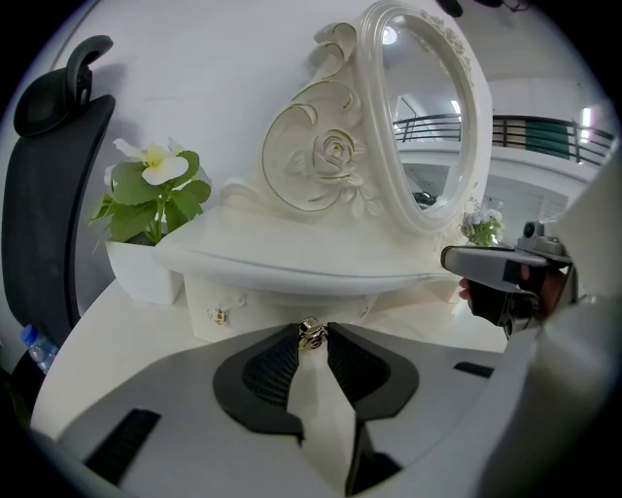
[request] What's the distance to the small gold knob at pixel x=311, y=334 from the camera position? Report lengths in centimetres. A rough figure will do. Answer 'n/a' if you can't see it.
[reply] 10 centimetres
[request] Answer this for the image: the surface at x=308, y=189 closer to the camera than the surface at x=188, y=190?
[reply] no
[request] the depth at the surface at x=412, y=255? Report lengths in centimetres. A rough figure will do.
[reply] 32 centimetres
